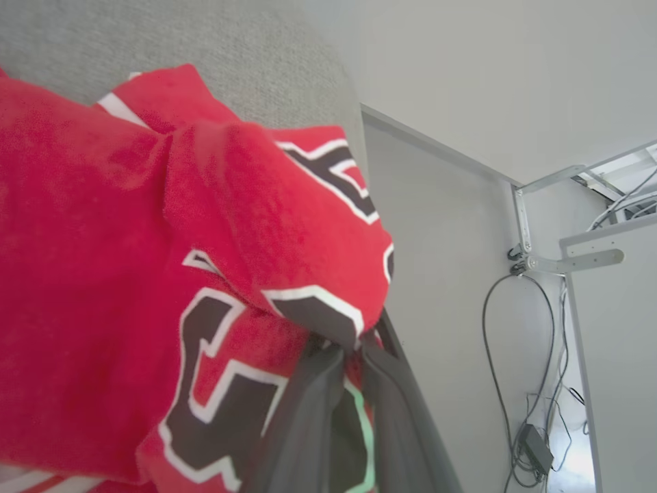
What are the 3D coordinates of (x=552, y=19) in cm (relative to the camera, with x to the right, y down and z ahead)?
(36.4, -37.0, 51.4)

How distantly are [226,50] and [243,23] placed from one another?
0.04 meters

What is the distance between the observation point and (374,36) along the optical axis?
0.56 metres

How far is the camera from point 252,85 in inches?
9.00

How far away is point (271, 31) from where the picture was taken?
262mm

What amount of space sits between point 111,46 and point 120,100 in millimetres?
46

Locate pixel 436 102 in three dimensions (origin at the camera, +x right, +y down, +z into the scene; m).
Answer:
(0.226, -0.300, 0.689)

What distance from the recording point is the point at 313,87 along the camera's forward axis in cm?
27.6

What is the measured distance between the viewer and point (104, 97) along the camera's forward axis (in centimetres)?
15.8

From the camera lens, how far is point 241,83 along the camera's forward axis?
0.22 meters

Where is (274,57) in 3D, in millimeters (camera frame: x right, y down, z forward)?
(-41, -142, 253)

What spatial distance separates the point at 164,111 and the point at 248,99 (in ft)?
0.23

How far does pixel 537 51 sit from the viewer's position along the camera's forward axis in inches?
22.02

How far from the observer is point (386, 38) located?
56.7 cm

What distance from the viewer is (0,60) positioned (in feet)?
0.48

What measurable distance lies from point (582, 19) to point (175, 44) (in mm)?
630

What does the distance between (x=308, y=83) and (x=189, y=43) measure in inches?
3.73
